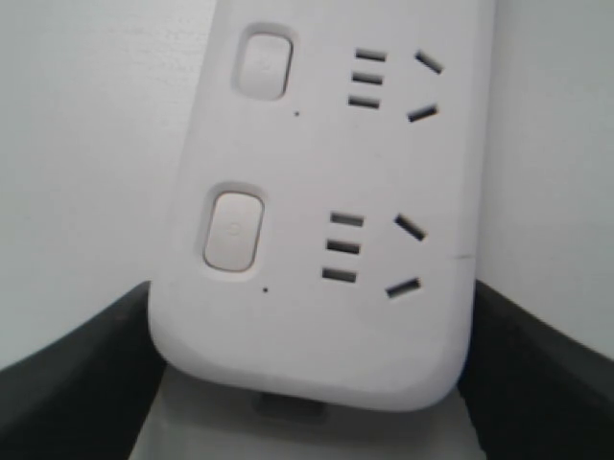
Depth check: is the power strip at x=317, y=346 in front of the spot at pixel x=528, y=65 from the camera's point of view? Yes
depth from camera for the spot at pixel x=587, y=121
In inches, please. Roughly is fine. About 6 in
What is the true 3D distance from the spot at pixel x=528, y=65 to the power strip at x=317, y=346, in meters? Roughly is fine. About 0.11 m
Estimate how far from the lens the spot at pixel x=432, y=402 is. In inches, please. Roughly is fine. About 4 in
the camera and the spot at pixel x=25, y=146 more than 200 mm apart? No
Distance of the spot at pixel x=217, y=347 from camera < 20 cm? Yes
